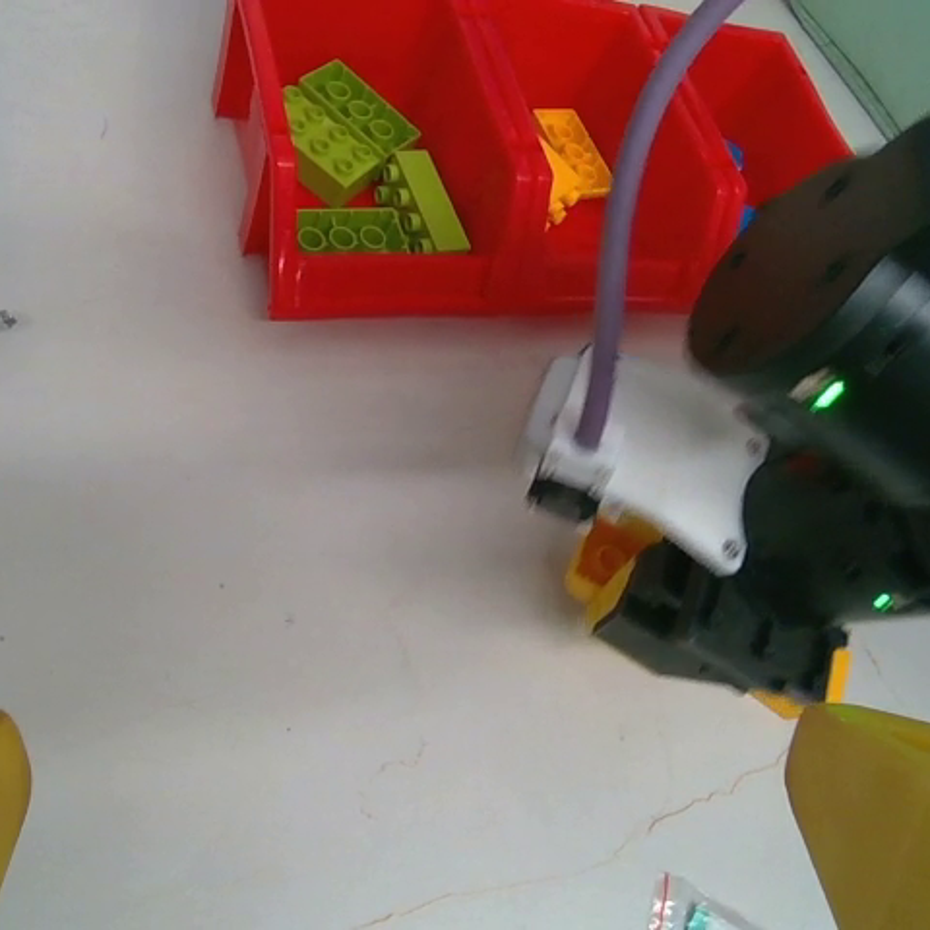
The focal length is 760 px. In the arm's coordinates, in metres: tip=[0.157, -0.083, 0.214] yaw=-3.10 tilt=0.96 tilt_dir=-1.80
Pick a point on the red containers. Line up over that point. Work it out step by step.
Red containers: at (392, 281)
Where the gripper would land: (202, 811)
Error right in the picture ~ 0.057 m
Error up in the picture ~ 0.217 m
Picture right, in the arm's axes = (cos(yaw), sin(yaw)) = (cos(-3.10), sin(-3.10)) = (-0.999, -0.042)
Picture up, in the arm's axes = (-sin(yaw), cos(yaw)) = (0.042, -0.999)
Move = error right * picture right + error up * picture up = 0.057 * (-0.999, -0.042) + 0.217 * (0.042, -0.999) = (-0.048, -0.219) m
Target = tip + move = (0.157, -0.083) + (-0.048, -0.219) = (0.109, -0.302) m
Length of the move = sqrt((-0.048)**2 + (-0.219)**2) = 0.224 m
Lined up before moving (within 0.02 m)? 0.224 >= 0.02, so no
